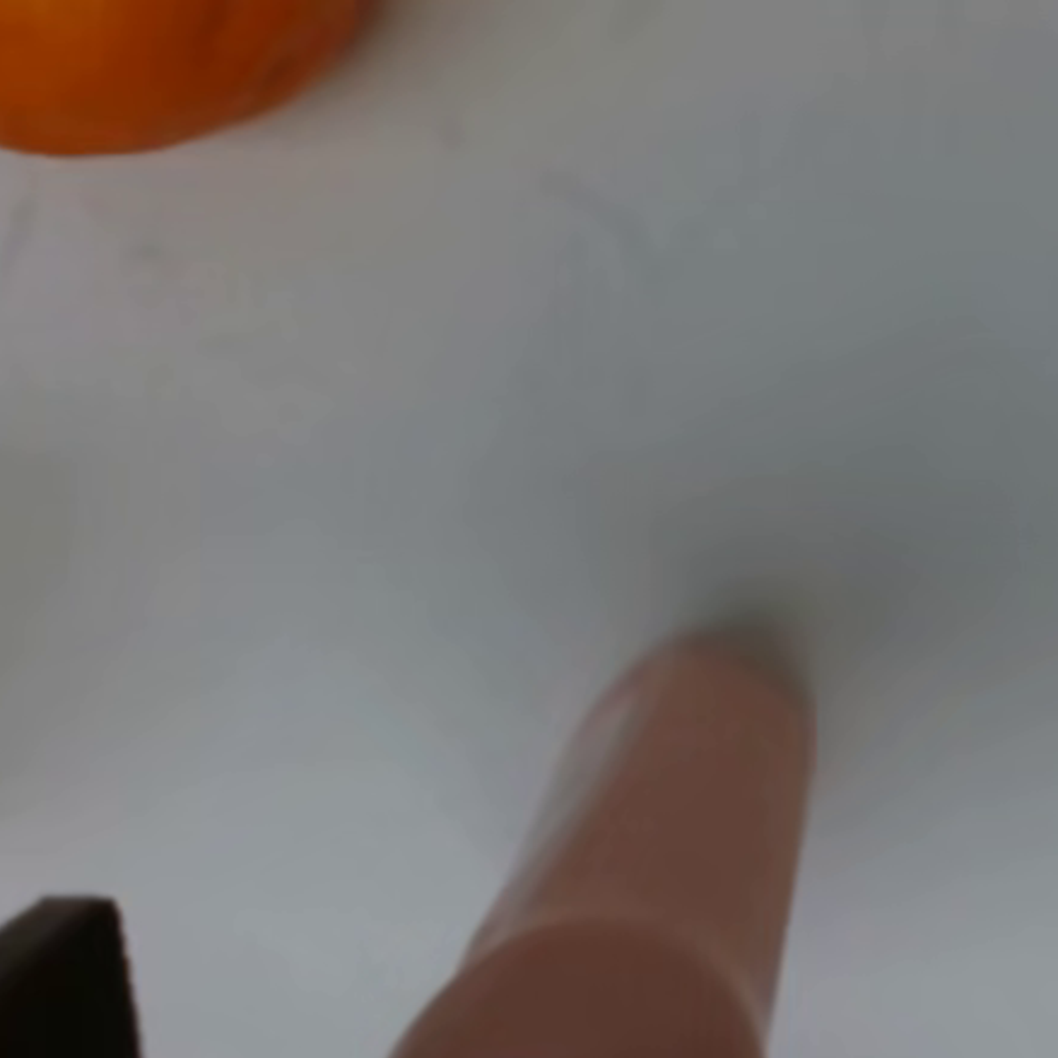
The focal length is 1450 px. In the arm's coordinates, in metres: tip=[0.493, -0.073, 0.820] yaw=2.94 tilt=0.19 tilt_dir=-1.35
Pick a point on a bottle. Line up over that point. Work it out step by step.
Bottle: at (642, 895)
Spot straight below the gripper: (737, 667)
Gap right in the picture ≈ -0.009 m
Gap up in the picture ≈ -0.008 m
Picture right, in the arm's axes = (cos(yaw), sin(yaw)) = (cos(2.94), sin(2.94)) = (-0.980, 0.200)
Picture up, in the arm's axes = (-sin(yaw), cos(yaw)) = (-0.200, -0.980)
Move = gap right × picture right + gap up × picture up = -0.009 × (-0.980, 0.200) + (-0.008) × (-0.200, -0.980) = (0.010, 0.006) m
New position = tip + move = (0.493, -0.073) + (0.010, 0.006) = (0.503, -0.067) m
Length of the move = √(0.010² + 0.006²) = 0.012 m
Lined up before moving (within 0.02 m)? 0.012 < 0.02, so yes
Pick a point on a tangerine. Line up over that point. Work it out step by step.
Tangerine: at (107, 59)
Spot straight below the gripper: (737, 667)
Gap right in the picture ≈ -0.065 m
Gap up in the picture ≈ 0.077 m
Picture right, in the arm's axes = (cos(yaw), sin(yaw)) = (cos(2.94), sin(2.94)) = (-0.980, 0.200)
Picture up, in the arm's axes = (-sin(yaw), cos(yaw)) = (-0.200, -0.980)
Move = gap right × picture right + gap up × picture up = -0.065 × (-0.980, 0.200) + 0.077 × (-0.200, -0.980) = (0.048, -0.088) m
New position = tip + move = (0.493, -0.073) + (0.048, -0.088) = (0.541, -0.161) m
Length of the move = √(0.048² + (-0.088)²) = 0.100 m
Lined up before moving (within 0.02 m)? 0.100 ≥ 0.02, so no
